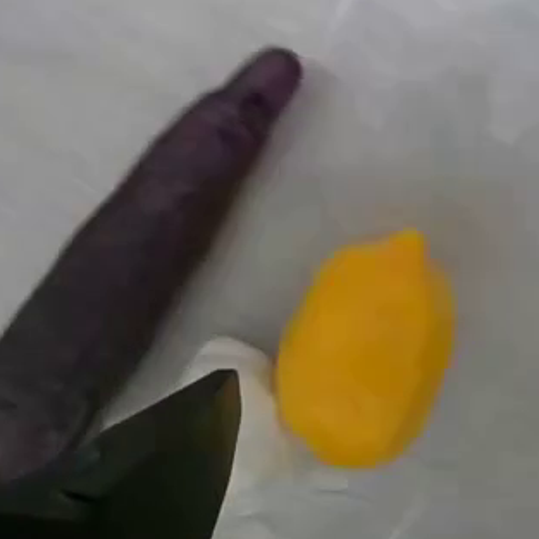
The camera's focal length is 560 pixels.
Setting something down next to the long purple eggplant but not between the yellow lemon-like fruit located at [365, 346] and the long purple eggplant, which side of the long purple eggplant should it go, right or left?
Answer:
left
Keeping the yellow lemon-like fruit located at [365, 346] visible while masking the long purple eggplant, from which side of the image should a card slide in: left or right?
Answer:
left
